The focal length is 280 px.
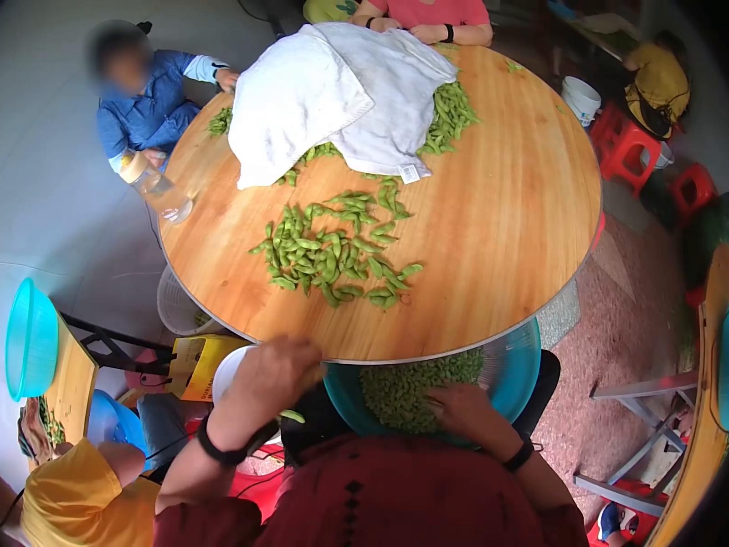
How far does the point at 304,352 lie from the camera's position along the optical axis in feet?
0.978

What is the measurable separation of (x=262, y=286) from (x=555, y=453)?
4.321 ft

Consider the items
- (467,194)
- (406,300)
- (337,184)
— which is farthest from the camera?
(337,184)

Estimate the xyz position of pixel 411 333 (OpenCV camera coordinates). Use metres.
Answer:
(0.064, 0.081, 0.373)

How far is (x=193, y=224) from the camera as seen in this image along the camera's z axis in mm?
498

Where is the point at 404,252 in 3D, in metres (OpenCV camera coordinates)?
(0.060, -0.032, 0.418)

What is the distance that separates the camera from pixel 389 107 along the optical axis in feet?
1.376

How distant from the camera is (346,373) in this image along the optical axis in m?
0.563

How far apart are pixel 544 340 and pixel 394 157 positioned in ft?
3.428

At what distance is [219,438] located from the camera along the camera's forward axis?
22.7 cm

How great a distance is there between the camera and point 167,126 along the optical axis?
0.738 m

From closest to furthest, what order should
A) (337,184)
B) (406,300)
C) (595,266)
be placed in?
(406,300), (337,184), (595,266)

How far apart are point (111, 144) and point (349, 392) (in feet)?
3.654

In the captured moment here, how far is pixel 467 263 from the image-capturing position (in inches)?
15.70

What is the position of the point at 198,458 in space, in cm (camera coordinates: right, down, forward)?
(-17.9, 21.1, 22.3)

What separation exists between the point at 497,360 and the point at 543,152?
1.488 feet

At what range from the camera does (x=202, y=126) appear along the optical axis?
0.658 meters

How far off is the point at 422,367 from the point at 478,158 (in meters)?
0.440

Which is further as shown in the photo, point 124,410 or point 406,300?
point 124,410

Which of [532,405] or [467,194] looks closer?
[467,194]

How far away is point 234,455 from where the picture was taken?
0.787ft

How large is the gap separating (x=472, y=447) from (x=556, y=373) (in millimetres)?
385

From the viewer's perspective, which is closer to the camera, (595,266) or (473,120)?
(473,120)
